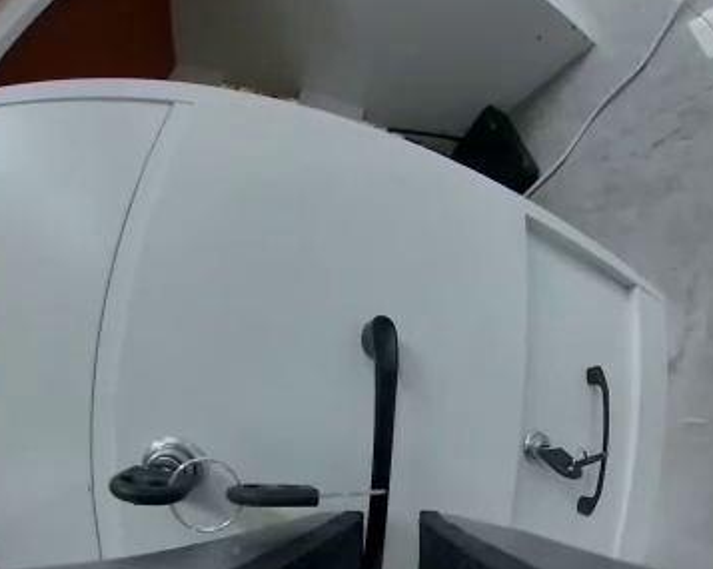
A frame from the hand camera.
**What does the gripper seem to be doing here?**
It seems to be reaching for a black handle, perhaps to pull it open.

**please estimate depth for the surface at 156,390**
Roughly 104 millimetres

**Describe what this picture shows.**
A wrist or gripper camera looks at a white piece of furniture with black handles and keys in its locks, standing on a grey floor.

**does the camera sit more than 300 millimetres from the drawer @ 268,292
(Y/N)**
N

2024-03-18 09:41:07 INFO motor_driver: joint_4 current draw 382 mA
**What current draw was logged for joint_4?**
382 mA

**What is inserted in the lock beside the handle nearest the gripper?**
A key with a black head is in that lock.

